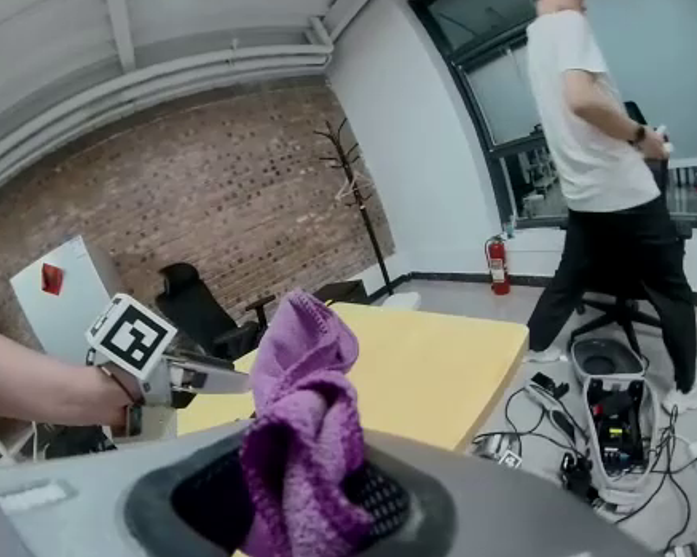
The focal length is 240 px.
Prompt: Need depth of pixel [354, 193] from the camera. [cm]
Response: Estimated at 200.1cm.

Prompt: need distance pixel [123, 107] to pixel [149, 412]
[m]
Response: Looks like 2.319m.

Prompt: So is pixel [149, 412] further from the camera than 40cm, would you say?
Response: no

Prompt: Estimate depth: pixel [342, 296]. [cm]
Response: Close to 162.9cm.

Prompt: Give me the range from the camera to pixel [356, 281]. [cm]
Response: 179.3cm from the camera.

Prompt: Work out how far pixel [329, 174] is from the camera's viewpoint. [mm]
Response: I'd say 2339mm.

